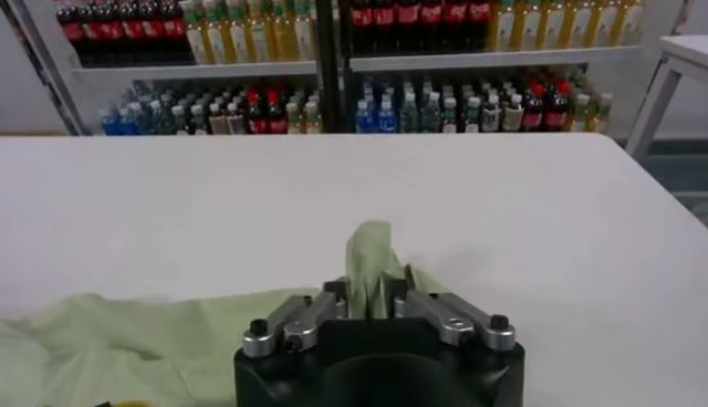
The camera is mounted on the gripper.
Which is the more faraway one, point (420, 73) or point (139, 279)?
A) point (139, 279)
B) point (420, 73)
=> B)
Say which is nearer to the lens: point (373, 186) or point (684, 23).
A) point (373, 186)
B) point (684, 23)
=> A)
What is the depth value of point (281, 40)?
A) 1188 mm
B) 684 mm
=> A)
